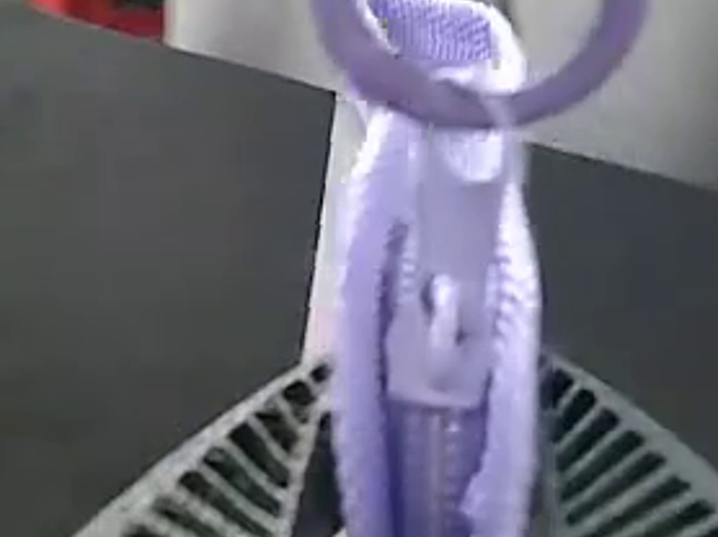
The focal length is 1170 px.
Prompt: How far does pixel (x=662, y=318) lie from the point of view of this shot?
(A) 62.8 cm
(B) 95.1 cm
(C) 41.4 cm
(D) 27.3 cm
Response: C

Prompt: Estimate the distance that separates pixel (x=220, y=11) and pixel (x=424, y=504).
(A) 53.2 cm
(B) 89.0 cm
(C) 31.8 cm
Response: A

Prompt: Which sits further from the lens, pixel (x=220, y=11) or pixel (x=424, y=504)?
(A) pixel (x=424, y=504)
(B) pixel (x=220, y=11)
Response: B

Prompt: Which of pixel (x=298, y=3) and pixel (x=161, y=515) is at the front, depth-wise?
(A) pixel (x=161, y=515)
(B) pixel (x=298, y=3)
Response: A

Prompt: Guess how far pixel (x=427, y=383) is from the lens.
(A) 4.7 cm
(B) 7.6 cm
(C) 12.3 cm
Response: C

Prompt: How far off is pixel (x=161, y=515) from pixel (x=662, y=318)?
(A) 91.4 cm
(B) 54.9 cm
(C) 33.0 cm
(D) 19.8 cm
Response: C

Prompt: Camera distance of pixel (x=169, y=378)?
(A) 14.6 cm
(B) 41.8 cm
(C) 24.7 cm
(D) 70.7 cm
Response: B

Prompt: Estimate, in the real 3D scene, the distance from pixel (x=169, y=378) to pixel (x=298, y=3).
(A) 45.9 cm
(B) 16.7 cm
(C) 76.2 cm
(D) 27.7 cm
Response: D

